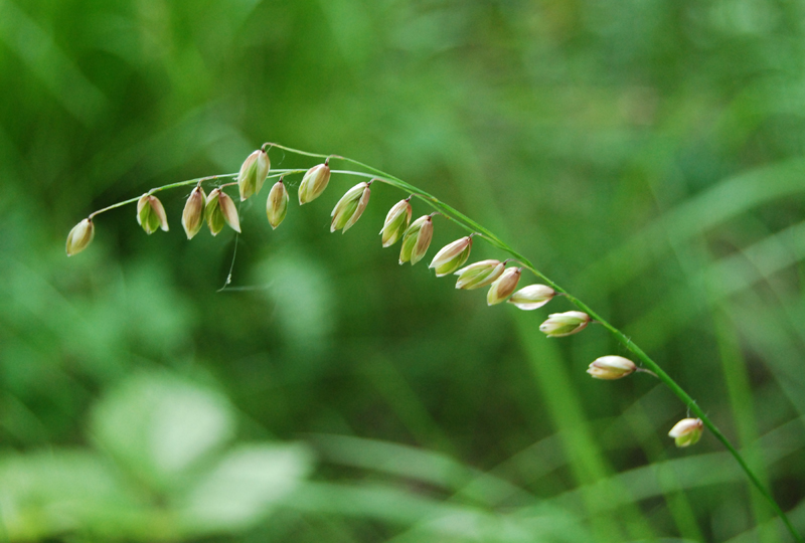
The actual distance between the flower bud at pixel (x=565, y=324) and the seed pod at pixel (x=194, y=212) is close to 0.050 metres.
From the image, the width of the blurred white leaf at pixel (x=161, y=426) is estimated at 0.024 metres.
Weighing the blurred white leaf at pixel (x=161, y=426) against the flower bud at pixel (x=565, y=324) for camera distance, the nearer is the flower bud.
